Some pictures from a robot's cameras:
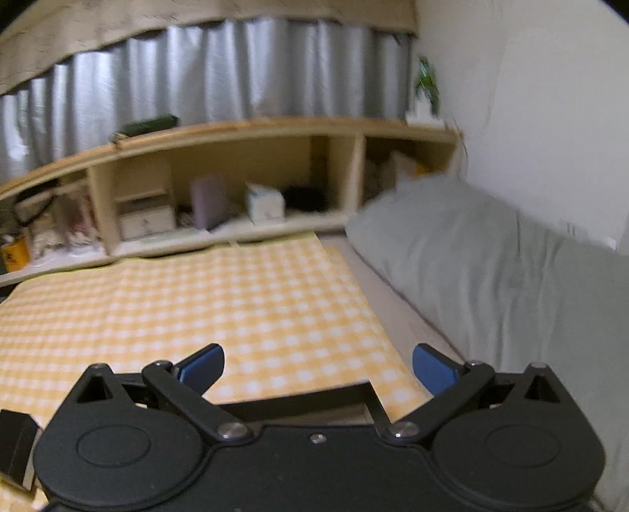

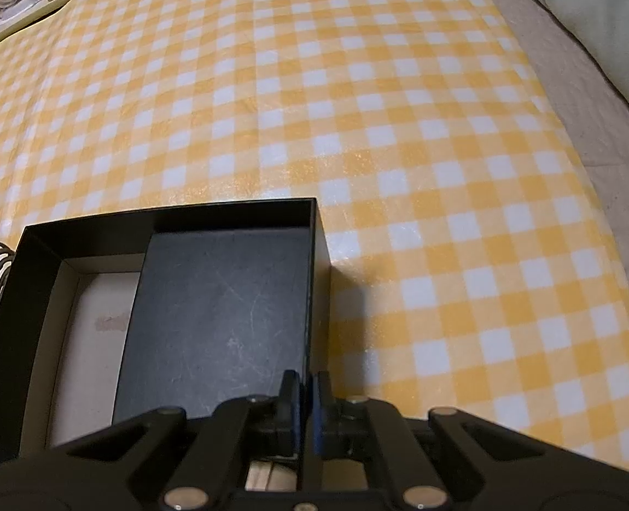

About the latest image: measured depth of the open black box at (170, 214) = 0.209 meters
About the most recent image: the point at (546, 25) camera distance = 0.330 meters
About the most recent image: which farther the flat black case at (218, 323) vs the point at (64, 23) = the point at (64, 23)
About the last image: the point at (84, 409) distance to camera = 0.225 meters
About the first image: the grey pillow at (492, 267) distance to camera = 0.439 meters
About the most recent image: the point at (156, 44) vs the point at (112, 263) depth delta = 0.125 meters
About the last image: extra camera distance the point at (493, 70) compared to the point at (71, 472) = 0.252 meters
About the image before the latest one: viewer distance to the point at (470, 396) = 0.067 meters
